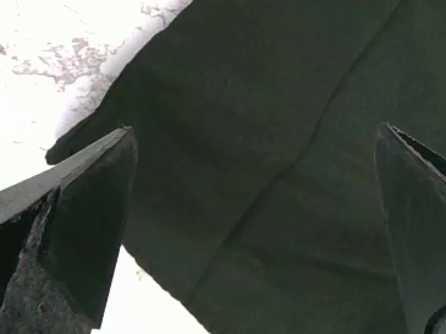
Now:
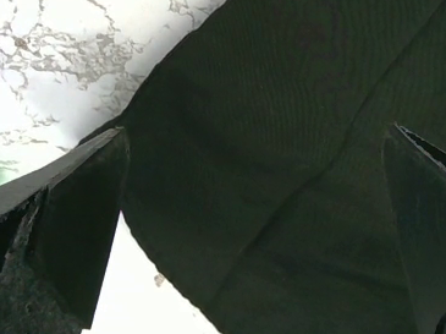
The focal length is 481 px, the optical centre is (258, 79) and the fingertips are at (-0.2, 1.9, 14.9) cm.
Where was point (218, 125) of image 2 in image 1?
[190, 121]
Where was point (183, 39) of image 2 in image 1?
[152, 39]
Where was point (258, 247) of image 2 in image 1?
[235, 240]
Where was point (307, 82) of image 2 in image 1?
[275, 77]
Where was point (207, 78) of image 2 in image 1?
[177, 76]
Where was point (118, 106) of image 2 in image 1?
[94, 106]
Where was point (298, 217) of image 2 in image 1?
[272, 209]
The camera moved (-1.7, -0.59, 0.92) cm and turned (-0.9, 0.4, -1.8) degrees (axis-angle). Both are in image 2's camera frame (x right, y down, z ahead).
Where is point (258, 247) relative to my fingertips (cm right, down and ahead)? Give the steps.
Same point in image 1: (235, 240)
Lens distortion: small
With the camera's turn undone = (235, 240) rotated by (0.9, -0.4, 1.8) degrees = (227, 231)
Parallax in x = 227 - 258 = -31 px
Pixels from centre = 227 - 258 = -31 px
Depth = (focal length * move right - pixels from centre * move ahead) / parallax = (481 * (-1.7) - (-31) * 0.92) / (-31) = (-817.7 - (-28.52)) / (-31) = -789.18 / (-31) = 25.5 cm
Right of the camera = (x - centre x) * depth / focal length = (258 - 258) * 25.5 / 481 = 0.0 cm
Down from the camera = (y - centre y) * depth / focal length = (247 - 79) * 25.5 / 481 = 8.9 cm
Offset = (right, down, depth) - fingertips = (0.0, 8.9, 25.5) - (-0.2, 1.9, 14.9) = (0.2, 7.0, 10.6) cm
Is that point where the fingertips would close? no
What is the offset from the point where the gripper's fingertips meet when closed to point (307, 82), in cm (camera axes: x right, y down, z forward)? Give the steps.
Same point in image 1: (275, 77)
Lens distortion: small
With the camera's turn undone = (275, 77) rotated by (0.9, -0.4, 1.8) degrees = (272, 70)
Parallax in x = 272 - 307 = -35 px
Pixels from centre = 272 - 258 = 14 px
Depth = (focal length * move right - pixels from centre * move ahead) / parallax = (481 * (-1.7) - 14 * 0.92) / (-35) = (-817.7 - 12.88) / (-35) = -830.58 / (-35) = 23.7 cm
Right of the camera = (x - centre x) * depth / focal length = (307 - 258) * 23.7 / 481 = 2.4 cm
Down from the camera = (y - centre y) * depth / focal length = (82 - 79) * 23.7 / 481 = 0.1 cm
Offset = (right, down, depth) - fingertips = (2.4, 0.1, 23.7) - (-0.2, 1.9, 14.9) = (2.6, -1.8, 8.8) cm
Is that point where the fingertips would close? no
